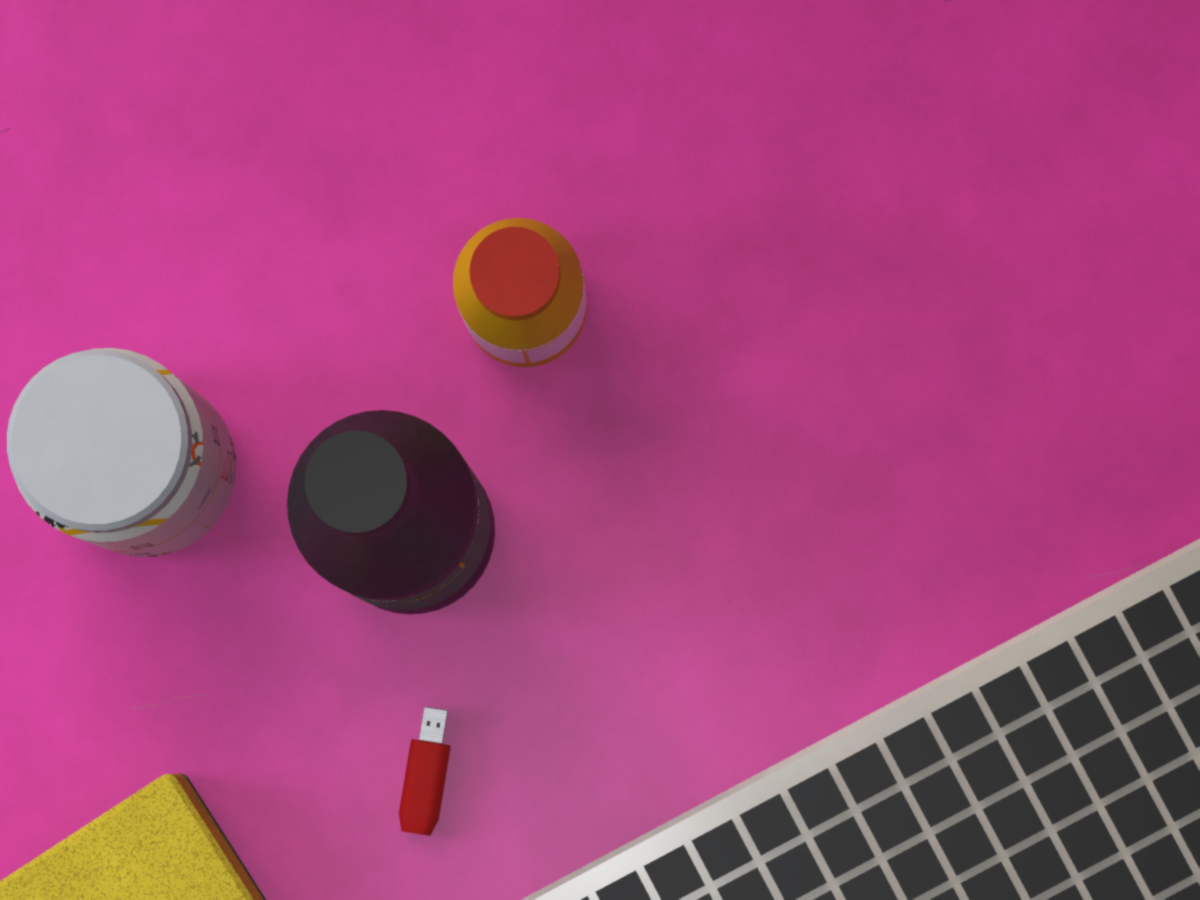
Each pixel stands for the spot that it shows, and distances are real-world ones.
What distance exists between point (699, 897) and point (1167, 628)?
189 mm

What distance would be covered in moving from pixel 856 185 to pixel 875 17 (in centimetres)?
6.2

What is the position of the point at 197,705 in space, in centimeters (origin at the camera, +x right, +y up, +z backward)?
(-14.3, -9.1, -128.6)

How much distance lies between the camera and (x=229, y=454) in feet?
4.162

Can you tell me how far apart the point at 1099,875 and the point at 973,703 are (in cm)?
7.4

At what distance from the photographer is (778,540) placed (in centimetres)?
128.7

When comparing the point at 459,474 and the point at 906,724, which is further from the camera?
the point at 906,724

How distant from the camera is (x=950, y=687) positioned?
4.159 ft

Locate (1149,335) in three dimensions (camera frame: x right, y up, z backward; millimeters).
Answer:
(196, 41, -1291)

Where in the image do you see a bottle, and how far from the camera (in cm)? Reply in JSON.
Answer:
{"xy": [520, 292], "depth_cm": 120.3}

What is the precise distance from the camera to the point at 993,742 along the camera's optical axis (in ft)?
4.143

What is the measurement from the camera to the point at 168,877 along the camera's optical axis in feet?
4.088

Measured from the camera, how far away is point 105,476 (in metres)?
1.174

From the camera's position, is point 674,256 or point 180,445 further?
point 674,256

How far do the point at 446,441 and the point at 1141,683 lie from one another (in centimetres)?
27.7

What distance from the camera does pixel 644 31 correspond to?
1.304 m

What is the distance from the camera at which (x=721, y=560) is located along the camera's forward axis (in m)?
1.287
